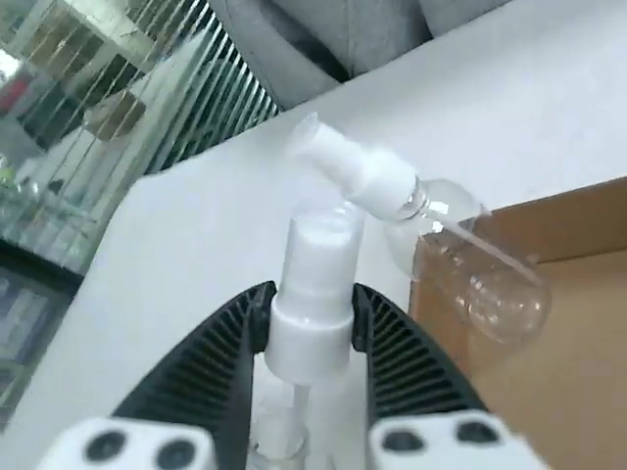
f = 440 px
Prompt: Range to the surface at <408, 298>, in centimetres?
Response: 26.6 centimetres

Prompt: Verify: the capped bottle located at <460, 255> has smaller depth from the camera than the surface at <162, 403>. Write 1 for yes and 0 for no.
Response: 0

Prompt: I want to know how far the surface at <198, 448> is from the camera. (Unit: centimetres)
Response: 7.2 centimetres

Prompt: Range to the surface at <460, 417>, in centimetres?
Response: 7.7 centimetres

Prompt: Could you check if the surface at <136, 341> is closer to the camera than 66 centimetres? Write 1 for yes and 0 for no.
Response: 1

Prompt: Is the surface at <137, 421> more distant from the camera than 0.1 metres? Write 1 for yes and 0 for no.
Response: 0

